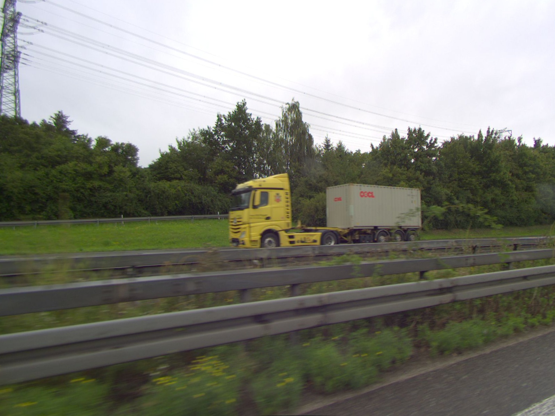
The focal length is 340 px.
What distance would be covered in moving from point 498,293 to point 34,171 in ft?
134

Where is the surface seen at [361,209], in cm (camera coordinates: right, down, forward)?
(521, 7, 2088)

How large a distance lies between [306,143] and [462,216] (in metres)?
25.1

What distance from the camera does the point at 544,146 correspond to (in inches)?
2575

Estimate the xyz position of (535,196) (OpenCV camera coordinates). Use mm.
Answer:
(38650, -1633, 49006)

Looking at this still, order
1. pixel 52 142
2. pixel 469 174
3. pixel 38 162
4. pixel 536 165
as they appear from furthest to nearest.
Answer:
pixel 536 165
pixel 469 174
pixel 52 142
pixel 38 162

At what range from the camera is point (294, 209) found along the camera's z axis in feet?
58.9

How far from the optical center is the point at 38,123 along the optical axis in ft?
133

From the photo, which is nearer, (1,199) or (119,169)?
(1,199)

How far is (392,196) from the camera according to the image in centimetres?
2142

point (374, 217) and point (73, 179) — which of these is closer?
point (374, 217)

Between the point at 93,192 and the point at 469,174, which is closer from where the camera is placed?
the point at 93,192

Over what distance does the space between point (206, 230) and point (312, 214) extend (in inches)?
486

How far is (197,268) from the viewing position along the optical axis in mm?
4563

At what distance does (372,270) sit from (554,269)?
13.7 feet

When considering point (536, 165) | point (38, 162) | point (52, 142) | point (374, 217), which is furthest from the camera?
point (536, 165)

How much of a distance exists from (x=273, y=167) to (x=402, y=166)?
66.8ft

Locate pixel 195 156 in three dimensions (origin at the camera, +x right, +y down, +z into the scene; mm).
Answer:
(-11567, -7073, 49456)

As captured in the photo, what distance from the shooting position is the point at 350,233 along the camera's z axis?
1967 cm

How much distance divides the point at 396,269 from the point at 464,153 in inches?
1816

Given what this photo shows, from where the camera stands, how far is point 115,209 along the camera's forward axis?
39.3 metres

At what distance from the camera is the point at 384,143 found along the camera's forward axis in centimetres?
4321

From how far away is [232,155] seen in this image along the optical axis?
160 ft
